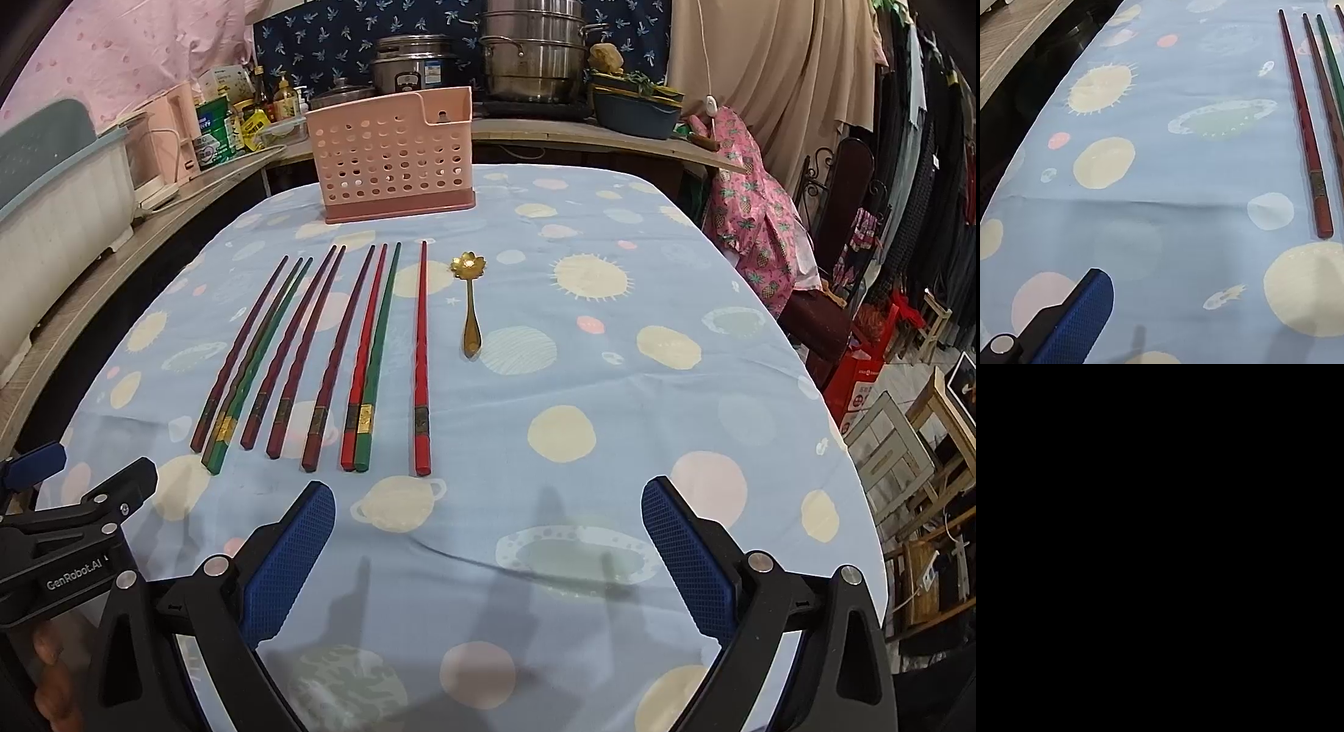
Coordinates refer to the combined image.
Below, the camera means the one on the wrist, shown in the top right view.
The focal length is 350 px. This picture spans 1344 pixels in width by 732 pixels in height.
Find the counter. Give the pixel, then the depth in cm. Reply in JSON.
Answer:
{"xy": [1161, 188], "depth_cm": 20.9}

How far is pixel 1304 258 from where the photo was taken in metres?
0.155

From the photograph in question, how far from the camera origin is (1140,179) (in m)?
0.219

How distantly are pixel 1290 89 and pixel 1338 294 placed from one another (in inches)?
5.84

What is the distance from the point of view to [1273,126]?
211mm

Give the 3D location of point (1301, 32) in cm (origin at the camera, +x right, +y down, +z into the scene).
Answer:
(11.6, -13.1, 26.6)

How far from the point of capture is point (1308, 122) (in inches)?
7.95

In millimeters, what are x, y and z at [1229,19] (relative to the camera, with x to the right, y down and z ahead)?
(60, -159, 311)

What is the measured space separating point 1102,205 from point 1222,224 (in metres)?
0.078

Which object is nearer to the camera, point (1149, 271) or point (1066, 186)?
point (1149, 271)

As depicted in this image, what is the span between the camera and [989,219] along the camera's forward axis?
0.247 metres

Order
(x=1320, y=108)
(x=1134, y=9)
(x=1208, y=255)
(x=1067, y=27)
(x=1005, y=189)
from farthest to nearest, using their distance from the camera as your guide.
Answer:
1. (x=1067, y=27)
2. (x=1134, y=9)
3. (x=1005, y=189)
4. (x=1320, y=108)
5. (x=1208, y=255)

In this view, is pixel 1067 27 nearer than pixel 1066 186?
No

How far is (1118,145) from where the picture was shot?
9.66 inches

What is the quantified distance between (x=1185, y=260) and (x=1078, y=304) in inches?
3.36

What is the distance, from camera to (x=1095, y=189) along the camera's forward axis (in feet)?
0.744

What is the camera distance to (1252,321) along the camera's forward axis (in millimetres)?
146

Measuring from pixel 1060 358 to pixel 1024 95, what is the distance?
2.087 feet
